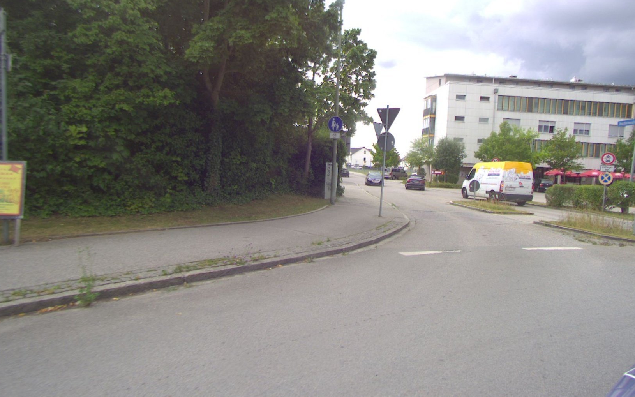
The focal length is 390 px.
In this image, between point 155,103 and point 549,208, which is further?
point 549,208

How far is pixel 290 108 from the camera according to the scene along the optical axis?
9.96m

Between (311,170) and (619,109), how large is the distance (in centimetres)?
5638

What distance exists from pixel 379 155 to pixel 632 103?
123ft

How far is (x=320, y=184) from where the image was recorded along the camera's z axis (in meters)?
19.4

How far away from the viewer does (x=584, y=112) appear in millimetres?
52789

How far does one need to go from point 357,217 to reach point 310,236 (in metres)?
3.68

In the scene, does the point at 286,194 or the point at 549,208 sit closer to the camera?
the point at 286,194

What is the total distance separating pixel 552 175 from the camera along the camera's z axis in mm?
48702

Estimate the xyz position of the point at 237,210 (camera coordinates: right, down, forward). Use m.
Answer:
(-2.16, 0.32, 10.58)

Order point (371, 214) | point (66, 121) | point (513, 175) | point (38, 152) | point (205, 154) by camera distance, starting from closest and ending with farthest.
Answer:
1. point (38, 152)
2. point (66, 121)
3. point (205, 154)
4. point (371, 214)
5. point (513, 175)

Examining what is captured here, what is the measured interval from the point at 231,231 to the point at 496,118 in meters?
52.7

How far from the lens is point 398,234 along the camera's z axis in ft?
30.8

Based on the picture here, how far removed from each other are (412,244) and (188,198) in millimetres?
5702

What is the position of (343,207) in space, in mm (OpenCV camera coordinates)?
(937, 303, 13802)

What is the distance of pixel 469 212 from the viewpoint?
630 inches

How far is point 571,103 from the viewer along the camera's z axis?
52.4m

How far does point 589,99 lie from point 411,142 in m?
25.4

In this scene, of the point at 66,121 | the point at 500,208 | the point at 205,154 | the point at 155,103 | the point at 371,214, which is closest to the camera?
the point at 66,121

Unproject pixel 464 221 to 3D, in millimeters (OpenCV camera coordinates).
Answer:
(4713, 715, 12367)

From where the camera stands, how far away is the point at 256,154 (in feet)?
42.2

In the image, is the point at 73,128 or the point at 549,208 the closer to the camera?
the point at 73,128

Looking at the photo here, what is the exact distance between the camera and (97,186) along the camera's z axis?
8.59 m
